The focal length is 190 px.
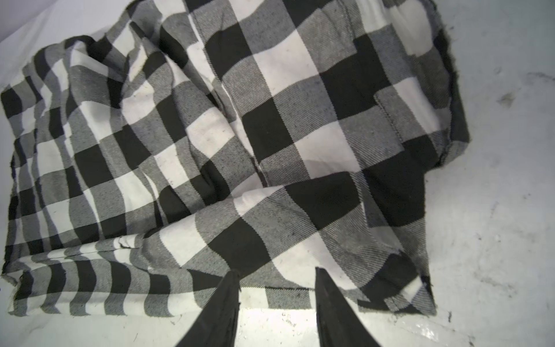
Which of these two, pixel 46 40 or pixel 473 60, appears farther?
pixel 46 40

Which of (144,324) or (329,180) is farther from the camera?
(144,324)

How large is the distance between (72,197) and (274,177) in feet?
0.98

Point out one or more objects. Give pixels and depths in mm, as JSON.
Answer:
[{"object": "hem", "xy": [272, 298], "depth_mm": 159}]

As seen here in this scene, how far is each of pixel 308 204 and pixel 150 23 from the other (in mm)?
245

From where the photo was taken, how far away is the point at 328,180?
0.447 ft

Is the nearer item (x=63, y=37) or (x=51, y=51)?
(x=51, y=51)

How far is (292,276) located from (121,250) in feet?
0.64

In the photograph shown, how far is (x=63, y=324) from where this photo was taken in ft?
0.96

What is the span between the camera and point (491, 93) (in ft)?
0.43

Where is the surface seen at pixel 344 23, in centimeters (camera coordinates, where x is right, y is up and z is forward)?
(5.3, 10.3, 14.7)

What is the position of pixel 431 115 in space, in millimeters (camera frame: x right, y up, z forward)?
(102, 33, 127)

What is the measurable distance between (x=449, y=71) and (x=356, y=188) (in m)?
0.10

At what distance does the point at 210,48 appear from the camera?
0.18m

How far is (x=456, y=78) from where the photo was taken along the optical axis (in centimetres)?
13.7

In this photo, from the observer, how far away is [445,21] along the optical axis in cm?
14.2

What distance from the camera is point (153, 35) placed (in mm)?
214

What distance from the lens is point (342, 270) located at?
129mm
